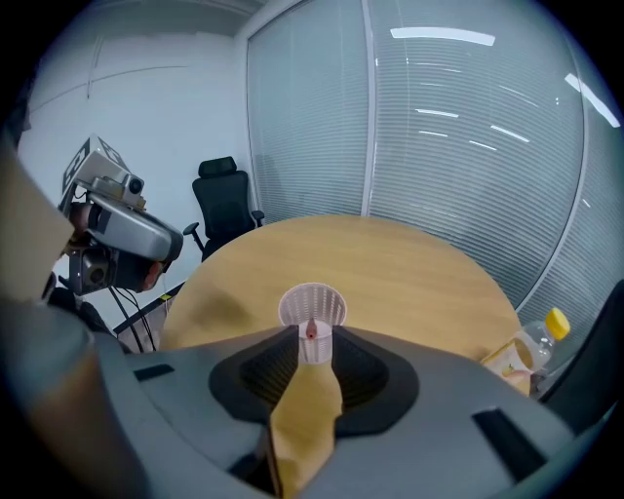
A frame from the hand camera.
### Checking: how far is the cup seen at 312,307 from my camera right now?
About 0.23 m from the camera.

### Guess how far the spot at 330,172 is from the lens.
Its depth is about 0.81 m.

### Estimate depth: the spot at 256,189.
The spot at 256,189 sits about 1.31 m away.

